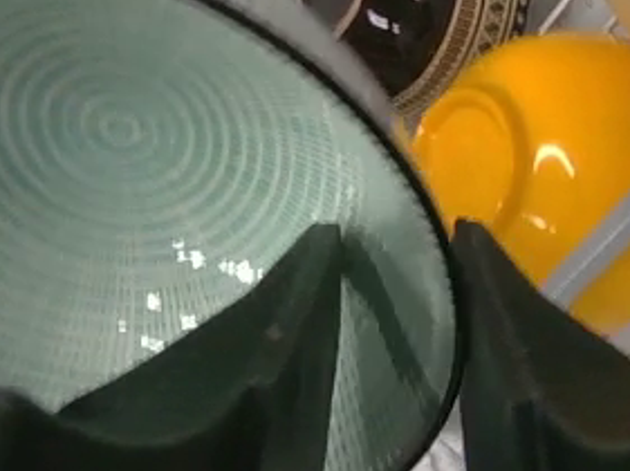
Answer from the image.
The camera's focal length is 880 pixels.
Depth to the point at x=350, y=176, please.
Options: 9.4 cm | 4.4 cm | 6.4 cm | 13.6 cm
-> 13.6 cm
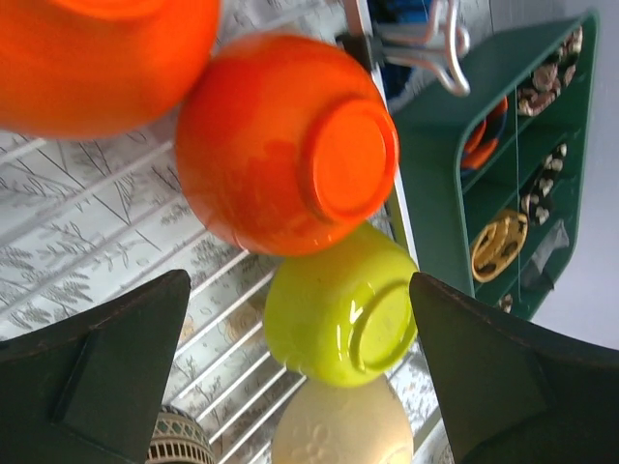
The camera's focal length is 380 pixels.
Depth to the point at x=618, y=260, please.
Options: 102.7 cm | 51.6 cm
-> 51.6 cm
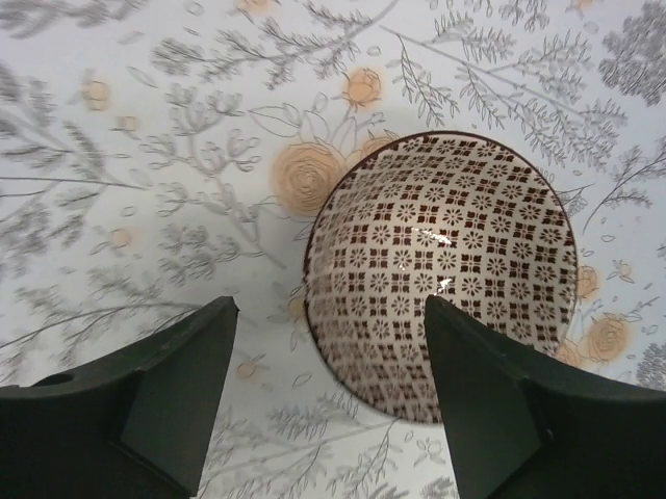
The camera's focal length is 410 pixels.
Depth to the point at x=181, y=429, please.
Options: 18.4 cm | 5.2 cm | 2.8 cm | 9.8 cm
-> 9.8 cm
